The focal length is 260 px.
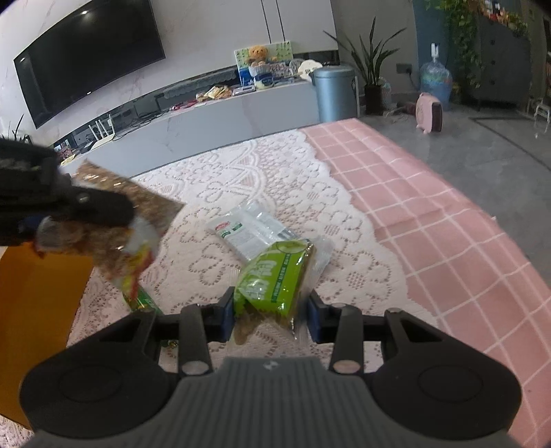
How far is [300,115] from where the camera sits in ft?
5.075

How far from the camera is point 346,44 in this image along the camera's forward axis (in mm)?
1464

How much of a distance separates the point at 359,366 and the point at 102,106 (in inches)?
82.48

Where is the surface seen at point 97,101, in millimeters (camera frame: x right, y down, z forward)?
(-1272, -962, 1384)

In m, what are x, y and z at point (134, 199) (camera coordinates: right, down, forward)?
(-0.084, -0.021, 0.142)

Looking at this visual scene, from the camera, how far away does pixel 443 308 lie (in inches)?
6.53

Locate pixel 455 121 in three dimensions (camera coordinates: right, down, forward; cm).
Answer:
(136.6, -82.7, 142.3)

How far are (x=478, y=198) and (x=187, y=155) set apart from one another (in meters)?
1.665

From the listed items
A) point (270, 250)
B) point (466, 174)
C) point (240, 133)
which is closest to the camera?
point (270, 250)

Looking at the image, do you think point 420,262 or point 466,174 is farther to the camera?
point 466,174

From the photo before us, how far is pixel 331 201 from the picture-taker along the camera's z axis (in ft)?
0.954

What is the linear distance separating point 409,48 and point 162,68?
194.3 centimetres

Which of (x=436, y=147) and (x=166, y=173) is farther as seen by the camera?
(x=436, y=147)

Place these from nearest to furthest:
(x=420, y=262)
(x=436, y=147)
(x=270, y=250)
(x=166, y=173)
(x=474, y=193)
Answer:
(x=270, y=250) → (x=420, y=262) → (x=166, y=173) → (x=474, y=193) → (x=436, y=147)

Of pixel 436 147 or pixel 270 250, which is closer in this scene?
pixel 270 250

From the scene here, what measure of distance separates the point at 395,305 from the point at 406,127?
5.307ft

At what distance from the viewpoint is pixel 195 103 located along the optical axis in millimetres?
1529

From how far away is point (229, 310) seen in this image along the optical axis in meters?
0.106

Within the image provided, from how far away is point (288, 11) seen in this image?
127.6cm

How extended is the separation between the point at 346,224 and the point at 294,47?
1769 mm

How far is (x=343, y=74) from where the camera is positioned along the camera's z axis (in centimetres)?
121.3

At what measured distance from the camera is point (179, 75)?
4.765 feet

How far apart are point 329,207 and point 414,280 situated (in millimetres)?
127
